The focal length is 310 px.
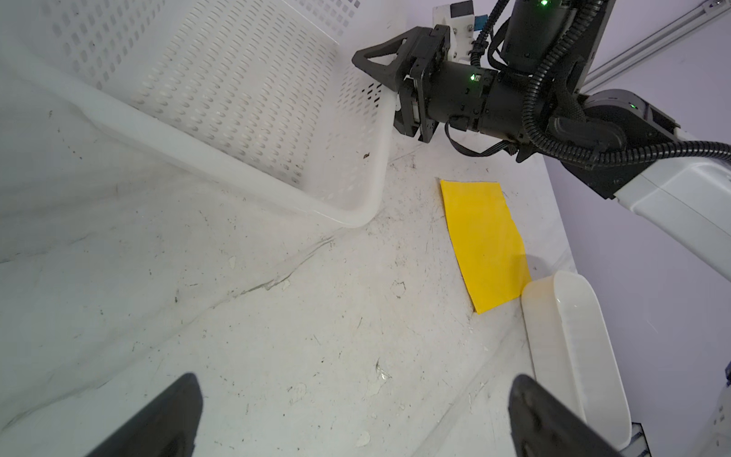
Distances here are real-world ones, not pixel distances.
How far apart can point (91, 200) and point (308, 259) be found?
0.188 meters

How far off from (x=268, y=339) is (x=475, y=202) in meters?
0.416

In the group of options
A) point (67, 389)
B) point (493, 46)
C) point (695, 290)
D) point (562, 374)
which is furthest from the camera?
point (695, 290)

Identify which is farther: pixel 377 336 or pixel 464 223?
pixel 464 223

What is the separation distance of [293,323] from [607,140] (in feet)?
0.978

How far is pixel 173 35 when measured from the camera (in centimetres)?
31.0

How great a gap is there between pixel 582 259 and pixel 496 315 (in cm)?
42.6

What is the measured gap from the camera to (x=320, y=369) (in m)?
0.307

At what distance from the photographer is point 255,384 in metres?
0.271

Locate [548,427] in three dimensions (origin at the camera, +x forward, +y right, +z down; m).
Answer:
(0.079, 0.045, 0.046)

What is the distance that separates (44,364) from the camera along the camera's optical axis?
20.1cm

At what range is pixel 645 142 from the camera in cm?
22.3

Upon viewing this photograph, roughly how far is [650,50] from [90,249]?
102.5 cm

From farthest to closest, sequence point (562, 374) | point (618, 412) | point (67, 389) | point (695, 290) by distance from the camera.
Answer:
point (695, 290) → point (618, 412) → point (562, 374) → point (67, 389)

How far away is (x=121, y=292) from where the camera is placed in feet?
0.767

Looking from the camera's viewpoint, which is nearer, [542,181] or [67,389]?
[67,389]

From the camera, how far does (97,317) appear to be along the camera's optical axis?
22.2 cm

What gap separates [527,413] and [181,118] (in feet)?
1.109

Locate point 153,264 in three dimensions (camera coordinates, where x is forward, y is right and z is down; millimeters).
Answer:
(250, -175, 28)

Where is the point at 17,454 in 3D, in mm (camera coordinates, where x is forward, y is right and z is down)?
(185, -211, 128)

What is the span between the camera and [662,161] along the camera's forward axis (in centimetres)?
22.3

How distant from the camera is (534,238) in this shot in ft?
2.125

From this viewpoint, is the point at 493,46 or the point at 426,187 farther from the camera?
the point at 426,187
